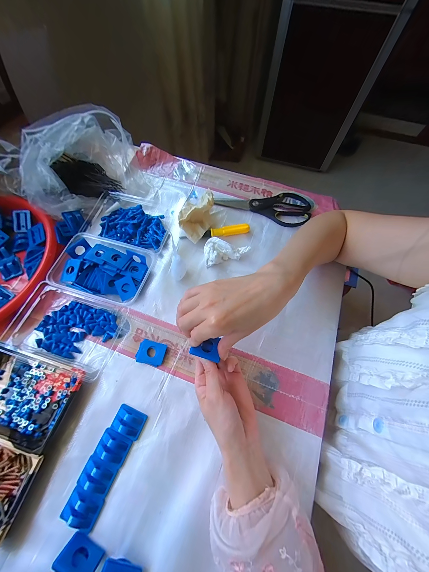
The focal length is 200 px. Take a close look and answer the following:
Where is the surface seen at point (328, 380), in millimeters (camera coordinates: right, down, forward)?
(180, 150, 324)

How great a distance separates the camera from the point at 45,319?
35.9cm

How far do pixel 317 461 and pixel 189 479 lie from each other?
17.7 centimetres

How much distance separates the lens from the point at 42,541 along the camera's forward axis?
0.852 ft

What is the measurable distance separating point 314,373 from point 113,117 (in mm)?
645

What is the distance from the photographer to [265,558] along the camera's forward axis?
0.642 ft

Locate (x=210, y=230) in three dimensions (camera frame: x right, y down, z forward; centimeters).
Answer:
(-0.8, -11.5, 42.4)

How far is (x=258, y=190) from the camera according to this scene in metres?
0.49

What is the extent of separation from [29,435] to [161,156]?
61.0cm

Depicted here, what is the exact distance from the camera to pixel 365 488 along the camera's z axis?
0.763 feet

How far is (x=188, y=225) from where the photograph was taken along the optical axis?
414 mm

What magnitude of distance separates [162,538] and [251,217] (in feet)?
1.73

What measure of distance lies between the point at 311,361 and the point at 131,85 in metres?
1.48

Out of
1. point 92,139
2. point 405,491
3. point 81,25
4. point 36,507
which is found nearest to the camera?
point 405,491

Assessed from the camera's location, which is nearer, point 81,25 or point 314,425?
point 314,425

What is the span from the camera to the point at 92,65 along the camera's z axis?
1.02 metres

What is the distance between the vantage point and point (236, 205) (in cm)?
46.7

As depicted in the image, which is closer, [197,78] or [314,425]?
[314,425]

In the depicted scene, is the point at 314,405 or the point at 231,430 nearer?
the point at 231,430

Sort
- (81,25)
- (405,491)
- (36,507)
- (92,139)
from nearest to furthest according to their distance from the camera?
(405,491), (36,507), (92,139), (81,25)

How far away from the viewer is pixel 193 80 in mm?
1041

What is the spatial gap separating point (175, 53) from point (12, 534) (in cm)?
151.3

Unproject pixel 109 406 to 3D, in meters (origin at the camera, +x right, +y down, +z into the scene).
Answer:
(-0.159, 0.184, 0.311)
